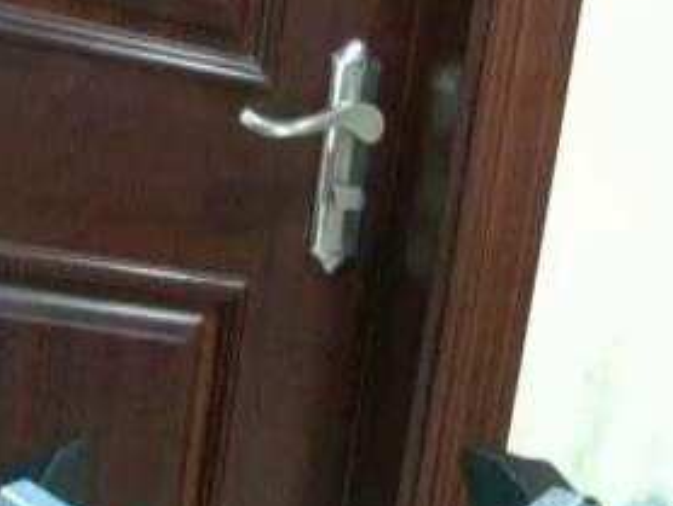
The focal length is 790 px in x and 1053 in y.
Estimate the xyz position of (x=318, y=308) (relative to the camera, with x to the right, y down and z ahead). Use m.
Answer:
(-0.017, 0.035, 0.685)

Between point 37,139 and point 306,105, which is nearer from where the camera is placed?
point 37,139

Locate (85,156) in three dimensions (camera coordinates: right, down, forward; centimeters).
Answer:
(-19.6, -5.7, 60.0)

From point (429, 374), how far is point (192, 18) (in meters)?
0.278

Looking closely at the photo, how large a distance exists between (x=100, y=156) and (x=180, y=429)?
18.7cm

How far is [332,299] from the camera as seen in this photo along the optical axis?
2.255ft

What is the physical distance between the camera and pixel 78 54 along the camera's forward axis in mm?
585

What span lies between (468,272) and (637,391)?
181mm

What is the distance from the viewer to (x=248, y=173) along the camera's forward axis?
646 millimetres

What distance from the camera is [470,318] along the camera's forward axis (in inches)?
23.84

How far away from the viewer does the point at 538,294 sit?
0.643 meters

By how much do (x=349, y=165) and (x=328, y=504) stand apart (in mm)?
230

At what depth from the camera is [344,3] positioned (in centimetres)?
65.3

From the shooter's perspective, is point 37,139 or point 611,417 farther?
point 611,417

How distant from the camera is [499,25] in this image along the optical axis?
0.584 m

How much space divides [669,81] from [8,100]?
512 mm

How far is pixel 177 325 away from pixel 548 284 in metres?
0.296

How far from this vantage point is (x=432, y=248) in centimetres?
62.4

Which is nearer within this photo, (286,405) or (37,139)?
(37,139)

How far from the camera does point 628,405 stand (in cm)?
68.1

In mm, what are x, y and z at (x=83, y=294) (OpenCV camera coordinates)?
(-203, 25, 617)
